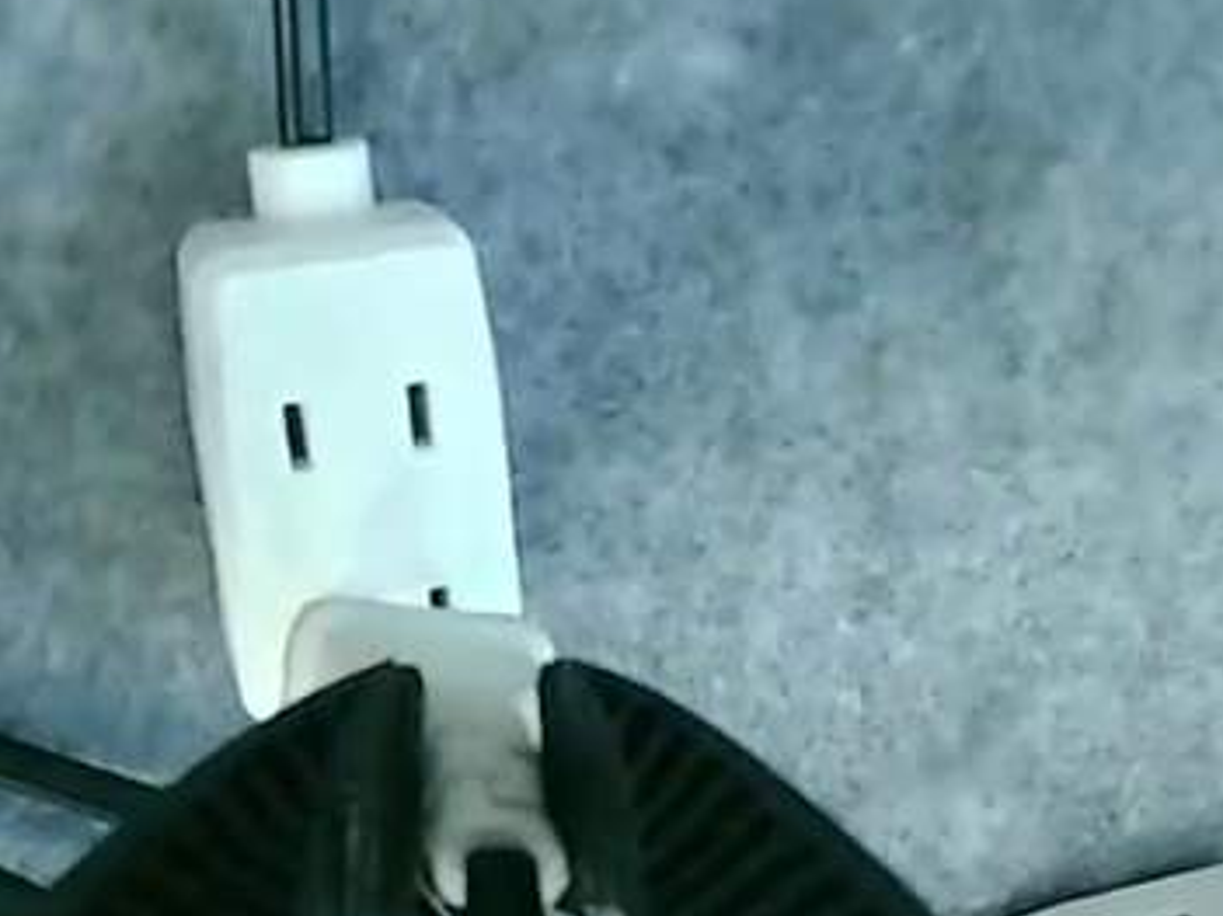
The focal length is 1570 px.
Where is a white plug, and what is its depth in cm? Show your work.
Position in the image: (339, 370)
Edges: (305, 147), (374, 598)
Size in the image = √((374 - 305)² + (598 - 147)²) = 456 px
Real size ≈ 4.4 cm
Depth = focal length × real size / size in the image = 1570 × 4.4 / 456 = 15.1 cm
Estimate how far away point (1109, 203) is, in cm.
18.5
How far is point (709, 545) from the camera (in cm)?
18.5
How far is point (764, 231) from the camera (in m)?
0.174
